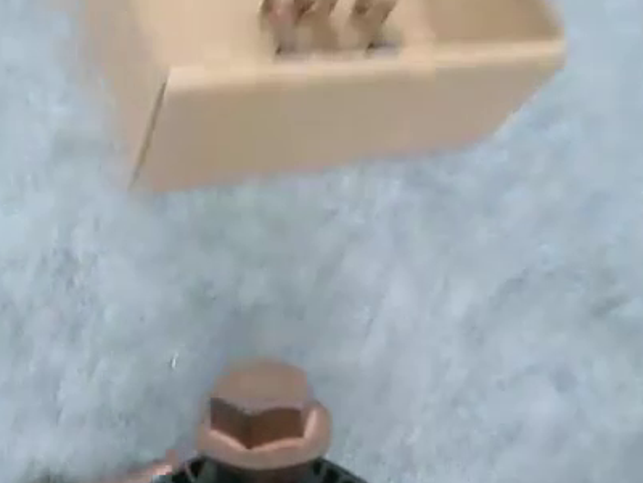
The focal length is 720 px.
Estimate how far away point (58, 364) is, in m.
0.256
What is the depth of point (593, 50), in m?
0.435
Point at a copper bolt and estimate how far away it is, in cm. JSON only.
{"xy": [266, 427], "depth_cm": 10.9}
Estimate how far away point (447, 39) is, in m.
0.376
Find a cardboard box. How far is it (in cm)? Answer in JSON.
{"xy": [216, 108], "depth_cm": 25.0}
